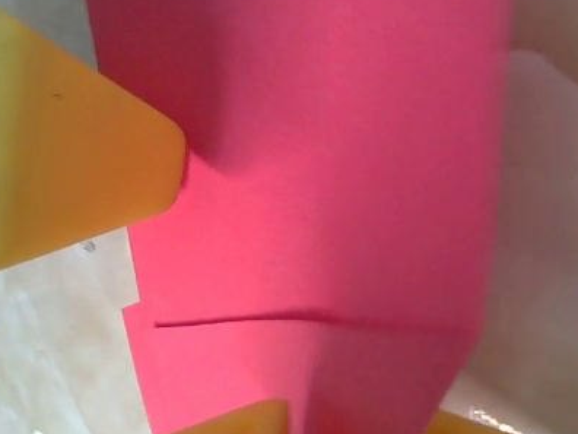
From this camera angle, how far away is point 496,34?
3.48 inches

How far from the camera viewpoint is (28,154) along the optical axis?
0.072 m

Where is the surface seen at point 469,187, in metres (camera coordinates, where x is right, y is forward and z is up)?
(0.029, 0.090, 0.005)

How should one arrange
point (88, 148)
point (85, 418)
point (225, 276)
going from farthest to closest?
1. point (85, 418)
2. point (225, 276)
3. point (88, 148)

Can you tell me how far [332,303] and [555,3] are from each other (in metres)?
0.061

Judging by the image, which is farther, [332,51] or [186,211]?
[186,211]

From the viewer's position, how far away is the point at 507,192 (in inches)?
3.71

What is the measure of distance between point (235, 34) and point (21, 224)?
0.053m

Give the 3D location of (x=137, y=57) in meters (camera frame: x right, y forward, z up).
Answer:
(-0.031, 0.121, 0.033)

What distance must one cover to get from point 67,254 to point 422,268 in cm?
11.4

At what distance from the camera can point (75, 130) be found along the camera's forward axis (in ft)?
0.258

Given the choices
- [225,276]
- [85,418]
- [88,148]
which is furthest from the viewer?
[85,418]

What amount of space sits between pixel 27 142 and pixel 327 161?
46 millimetres

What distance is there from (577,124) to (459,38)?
2.3cm

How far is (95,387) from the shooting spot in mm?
169

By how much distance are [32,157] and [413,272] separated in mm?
58

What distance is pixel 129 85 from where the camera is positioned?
0.123 m

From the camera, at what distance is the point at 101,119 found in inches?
3.28

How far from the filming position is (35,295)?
180 mm

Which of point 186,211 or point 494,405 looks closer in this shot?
point 494,405

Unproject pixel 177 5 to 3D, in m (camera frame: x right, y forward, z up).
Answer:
(-0.021, 0.112, 0.041)

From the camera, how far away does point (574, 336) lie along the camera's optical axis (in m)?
0.091
